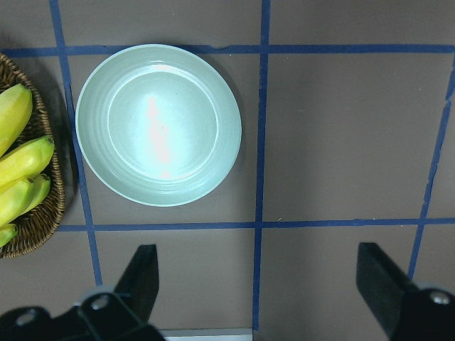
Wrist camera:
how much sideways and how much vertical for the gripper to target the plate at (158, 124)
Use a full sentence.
The alignment correction needed for the plate in the tool frame is 11.0 centimetres left and 4.0 centimetres up.
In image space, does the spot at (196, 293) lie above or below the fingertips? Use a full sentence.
The spot at (196, 293) appears below the fingertips in the frame.
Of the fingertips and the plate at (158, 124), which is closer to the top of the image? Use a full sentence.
The plate at (158, 124) is nearer the top of the image than the fingertips.
